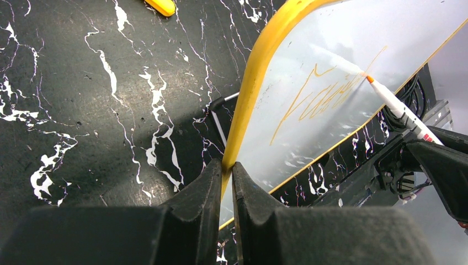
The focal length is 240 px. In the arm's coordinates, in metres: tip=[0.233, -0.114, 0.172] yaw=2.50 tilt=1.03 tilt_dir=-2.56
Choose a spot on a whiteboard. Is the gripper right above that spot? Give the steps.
Whiteboard: at (315, 101)
Going straight down, the gripper lands at: (161, 156)
Offset right in the image ≈ 0.048 m
Offset up in the image ≈ 0.039 m
Image right, in the arm's axes = (cos(yaw), sin(yaw)) = (cos(2.50), sin(2.50)) = (-0.801, 0.598)
Image up, in the arm's axes = (-sin(yaw), cos(yaw)) = (-0.598, -0.801)
Move = offset right * image right + offset up * image up = 0.048 * (-0.801, 0.598) + 0.039 * (-0.598, -0.801) = (-0.062, -0.003) m
Target = tip + move = (0.233, -0.114) + (-0.062, -0.003) = (0.171, -0.117) m
Length of the move = sqrt((-0.062)^2 + (-0.003)^2) = 0.062 m
Lined up (within 0.02 m)? 0.062 >= 0.02, so no
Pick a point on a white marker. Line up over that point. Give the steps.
White marker: at (402, 111)
Going straight down, the gripper lands at: (161, 156)
Offset right in the image ≈ 0.139 m
Offset up in the image ≈ 0.039 m
Image right, in the arm's axes = (cos(yaw), sin(yaw)) = (cos(2.50), sin(2.50)) = (-0.801, 0.598)
Image up, in the arm's axes = (-sin(yaw), cos(yaw)) = (-0.598, -0.801)
Move = offset right * image right + offset up * image up = 0.139 * (-0.801, 0.598) + 0.039 * (-0.598, -0.801) = (-0.135, 0.052) m
Target = tip + move = (0.233, -0.114) + (-0.135, 0.052) = (0.098, -0.062) m
Length of the move = sqrt((-0.135)^2 + 0.052^2) = 0.145 m
Already lined up (within 0.02 m)? 0.145 >= 0.02, so no
